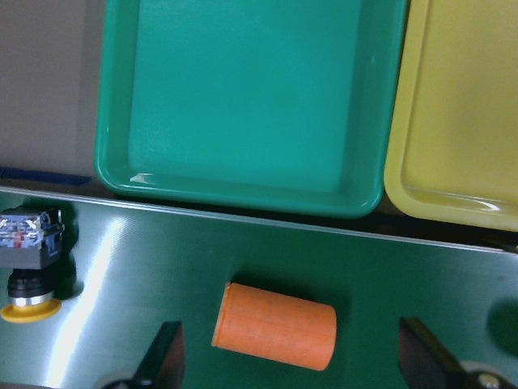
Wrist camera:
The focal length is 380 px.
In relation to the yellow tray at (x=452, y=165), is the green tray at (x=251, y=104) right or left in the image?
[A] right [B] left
[B] left
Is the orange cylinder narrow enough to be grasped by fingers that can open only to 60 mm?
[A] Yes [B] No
[A] Yes
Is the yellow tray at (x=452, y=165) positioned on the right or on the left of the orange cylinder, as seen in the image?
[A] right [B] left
[A] right
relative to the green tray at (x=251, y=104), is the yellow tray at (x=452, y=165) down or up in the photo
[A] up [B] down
[B] down
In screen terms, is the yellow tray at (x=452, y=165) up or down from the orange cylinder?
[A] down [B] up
[B] up
